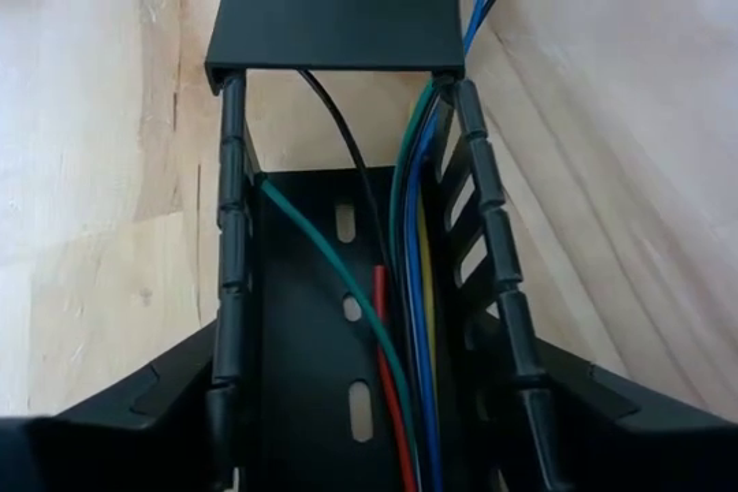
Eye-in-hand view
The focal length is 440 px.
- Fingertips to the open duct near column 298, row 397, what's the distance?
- About 2.2 centimetres from the open duct near column 298, row 397.
